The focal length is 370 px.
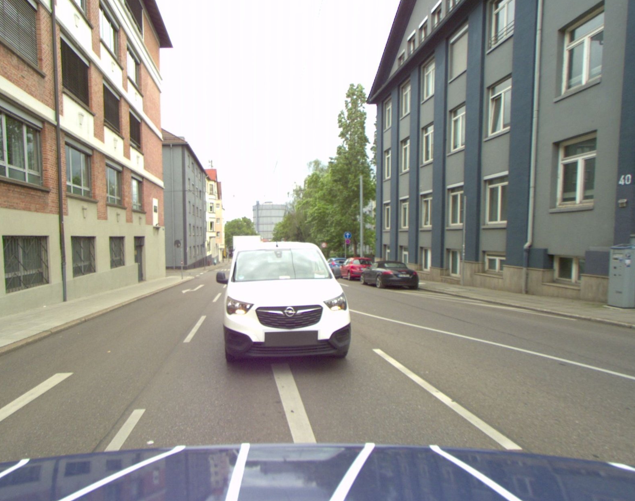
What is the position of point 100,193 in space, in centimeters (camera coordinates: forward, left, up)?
(1484, 969, 255)

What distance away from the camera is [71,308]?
10768mm

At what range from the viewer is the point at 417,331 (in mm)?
8398

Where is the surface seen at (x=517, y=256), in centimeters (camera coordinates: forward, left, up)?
(1594, -734, -26)

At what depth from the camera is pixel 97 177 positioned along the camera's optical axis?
1455 centimetres

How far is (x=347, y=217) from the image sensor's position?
41493 mm

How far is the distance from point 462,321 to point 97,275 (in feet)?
44.7

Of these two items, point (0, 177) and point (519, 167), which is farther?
point (519, 167)

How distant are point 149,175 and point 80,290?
1240 cm

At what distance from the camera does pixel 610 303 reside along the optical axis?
11.6m

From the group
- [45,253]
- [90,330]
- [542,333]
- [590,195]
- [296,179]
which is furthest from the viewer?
[296,179]

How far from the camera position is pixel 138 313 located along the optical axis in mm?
10762

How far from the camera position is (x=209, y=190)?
62.3 metres

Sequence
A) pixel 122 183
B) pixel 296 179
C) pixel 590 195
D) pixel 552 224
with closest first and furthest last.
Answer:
pixel 590 195, pixel 552 224, pixel 122 183, pixel 296 179

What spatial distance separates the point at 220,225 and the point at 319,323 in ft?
245

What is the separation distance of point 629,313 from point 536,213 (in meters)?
4.88

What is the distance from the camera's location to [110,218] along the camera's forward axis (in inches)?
623

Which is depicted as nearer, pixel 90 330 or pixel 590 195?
pixel 90 330

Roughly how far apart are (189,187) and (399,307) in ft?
110

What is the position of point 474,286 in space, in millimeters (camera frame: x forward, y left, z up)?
(18391, -6759, -1671)

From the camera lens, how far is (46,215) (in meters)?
10.5

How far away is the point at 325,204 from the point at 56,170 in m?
40.7

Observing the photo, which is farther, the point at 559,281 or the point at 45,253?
the point at 559,281
